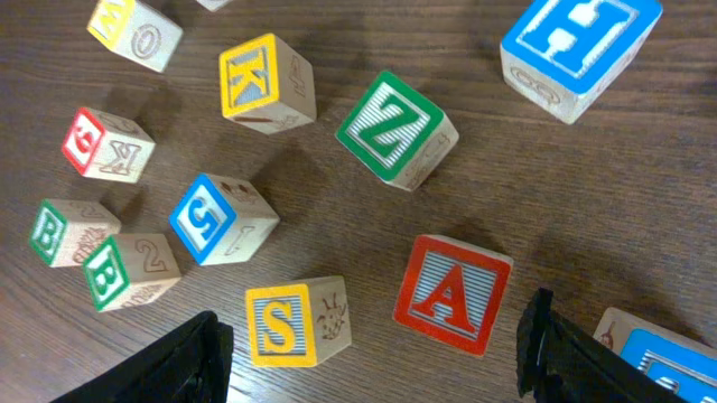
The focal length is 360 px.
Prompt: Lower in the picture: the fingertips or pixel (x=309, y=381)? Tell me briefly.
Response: In the picture, pixel (x=309, y=381) appears lower than the fingertips.

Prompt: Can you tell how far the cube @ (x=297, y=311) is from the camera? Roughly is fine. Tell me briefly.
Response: 0.14 meters or so.

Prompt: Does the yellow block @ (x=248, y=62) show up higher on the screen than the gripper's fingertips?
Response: Yes.

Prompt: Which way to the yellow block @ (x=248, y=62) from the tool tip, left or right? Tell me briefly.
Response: Easy: left.

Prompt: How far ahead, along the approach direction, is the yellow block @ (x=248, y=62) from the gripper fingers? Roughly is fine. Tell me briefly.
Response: Approx. 0.09 meters.

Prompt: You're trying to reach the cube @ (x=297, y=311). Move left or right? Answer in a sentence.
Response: I'm going with left.

